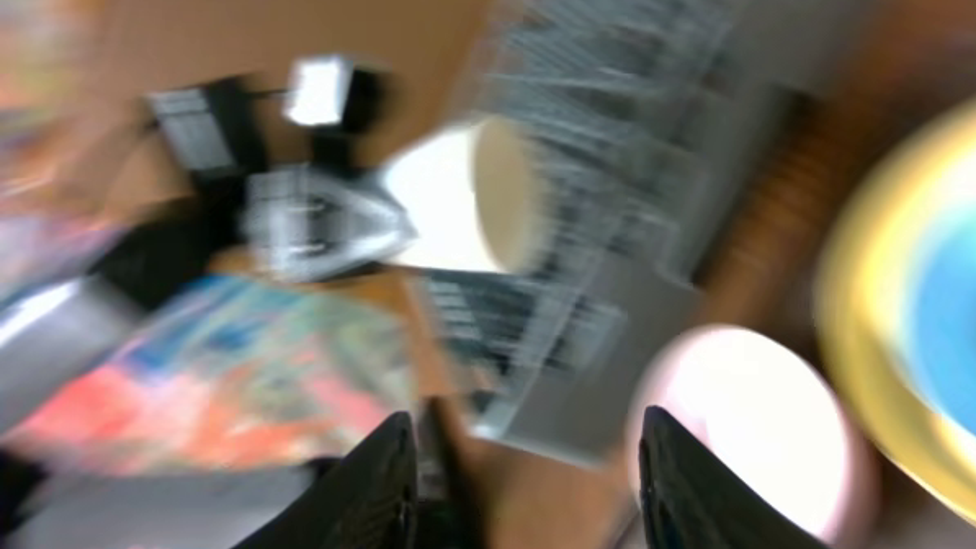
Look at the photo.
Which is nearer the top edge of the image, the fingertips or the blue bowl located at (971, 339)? The blue bowl located at (971, 339).
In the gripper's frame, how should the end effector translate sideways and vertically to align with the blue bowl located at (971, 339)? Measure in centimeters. 18.6 cm right; 4.8 cm down.
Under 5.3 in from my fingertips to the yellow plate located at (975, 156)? No.
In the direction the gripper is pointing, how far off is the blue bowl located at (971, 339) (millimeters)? ~113 mm.
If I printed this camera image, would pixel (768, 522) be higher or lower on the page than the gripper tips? Lower.
